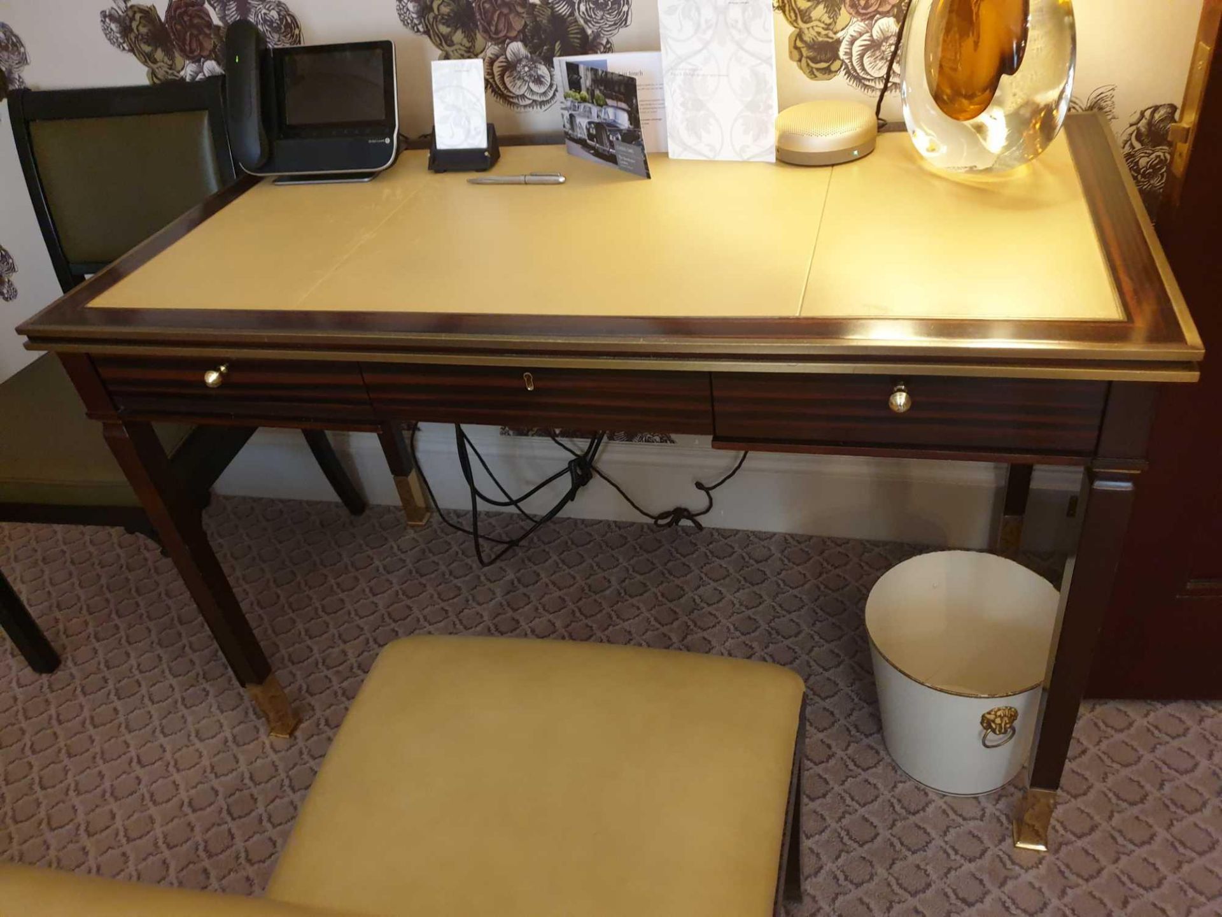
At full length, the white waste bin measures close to 34 cm.
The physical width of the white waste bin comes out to 24 cm.
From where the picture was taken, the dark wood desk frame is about 171 cm away.
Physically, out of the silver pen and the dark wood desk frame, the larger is the dark wood desk frame.
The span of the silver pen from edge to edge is 1 cm.
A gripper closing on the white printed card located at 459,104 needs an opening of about 7 cm.
